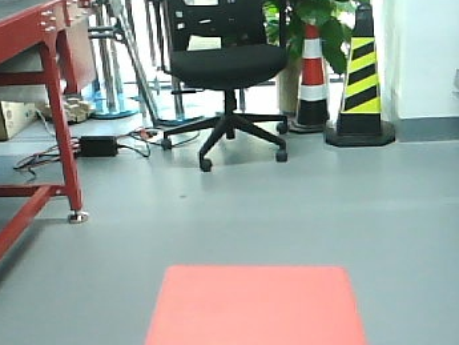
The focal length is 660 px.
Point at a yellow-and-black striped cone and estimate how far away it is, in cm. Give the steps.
Position in the image: (358, 128)
Edge pixels: (359, 5), (359, 145)
Apparent size = 145 - 5 = 140 px
True size ≈ 63.2 cm
Depth = focal length × true size / apparent size = 660 × 63.2 / 140 = 297.9 cm
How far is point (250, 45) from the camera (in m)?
3.041
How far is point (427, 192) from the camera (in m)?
2.586
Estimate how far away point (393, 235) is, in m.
2.276
